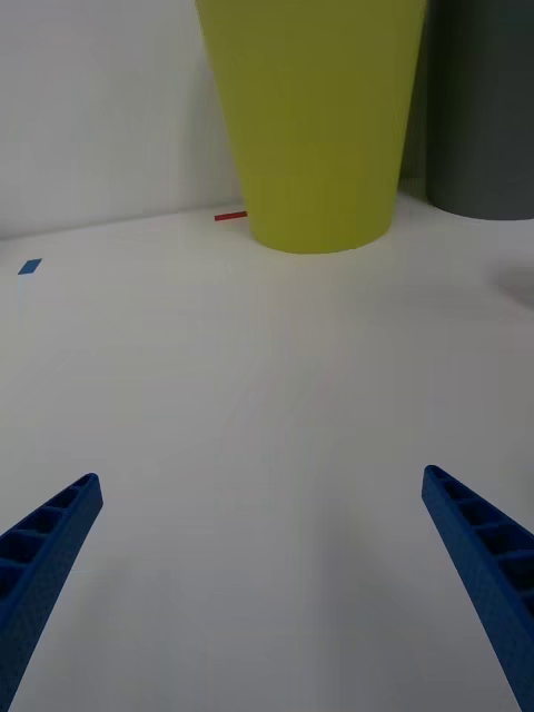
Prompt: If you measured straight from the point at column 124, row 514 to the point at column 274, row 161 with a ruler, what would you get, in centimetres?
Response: about 31.7 centimetres

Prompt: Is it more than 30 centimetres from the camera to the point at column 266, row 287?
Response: yes

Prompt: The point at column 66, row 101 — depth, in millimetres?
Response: about 496 millimetres

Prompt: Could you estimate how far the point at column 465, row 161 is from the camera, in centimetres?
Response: about 43.5 centimetres

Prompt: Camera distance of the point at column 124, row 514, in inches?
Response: about 8.9 inches

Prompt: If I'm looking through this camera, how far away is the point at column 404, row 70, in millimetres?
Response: about 355 millimetres

